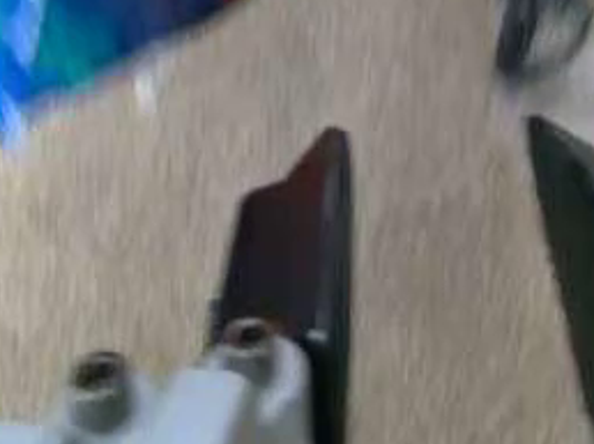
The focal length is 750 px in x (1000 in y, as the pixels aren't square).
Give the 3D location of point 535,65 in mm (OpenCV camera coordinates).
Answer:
(123, -60, 371)

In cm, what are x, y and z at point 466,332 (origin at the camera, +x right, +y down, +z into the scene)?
(7.7, 3.7, 33.2)

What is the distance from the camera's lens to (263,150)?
16.96 inches

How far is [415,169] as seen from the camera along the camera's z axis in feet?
1.248

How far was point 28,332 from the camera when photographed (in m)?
0.462

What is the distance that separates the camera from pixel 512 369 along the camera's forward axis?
12.42 inches

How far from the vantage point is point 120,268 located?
1.469ft

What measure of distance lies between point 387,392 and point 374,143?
0.108 m

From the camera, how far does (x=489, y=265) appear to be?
341mm

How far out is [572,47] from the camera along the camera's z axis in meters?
0.367

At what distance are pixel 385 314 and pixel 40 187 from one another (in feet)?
0.894

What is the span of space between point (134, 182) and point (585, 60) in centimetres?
27.2

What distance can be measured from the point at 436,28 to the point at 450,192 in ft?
0.276

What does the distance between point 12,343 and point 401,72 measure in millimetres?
262

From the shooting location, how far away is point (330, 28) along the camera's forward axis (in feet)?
1.470

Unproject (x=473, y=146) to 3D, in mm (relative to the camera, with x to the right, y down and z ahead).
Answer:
(90, -29, 372)

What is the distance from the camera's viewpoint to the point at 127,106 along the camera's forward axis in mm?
509
